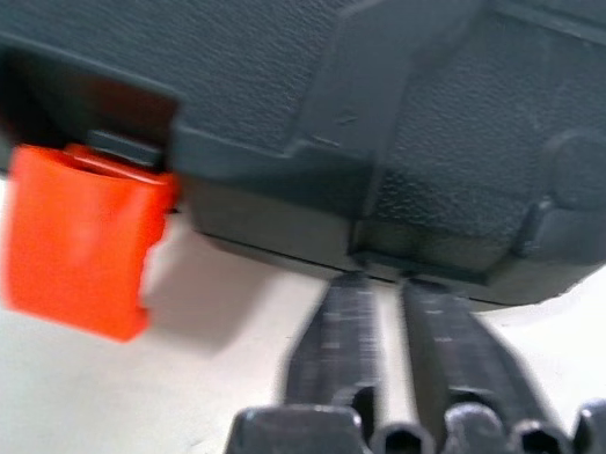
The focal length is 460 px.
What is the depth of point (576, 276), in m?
0.102
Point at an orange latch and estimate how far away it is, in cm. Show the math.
Pixel: (86, 213)
Edges: (61, 321), (99, 156)
Span in pixels = √((99 - 61)² + (321 - 156)²) = 169 px
Real span ≈ 3.5 cm
Distance from the camera = focal length × real span / span in pixels = 460 × 3.5 / 169 = 9.5 cm
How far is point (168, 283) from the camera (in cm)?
13.3
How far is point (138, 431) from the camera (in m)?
0.120
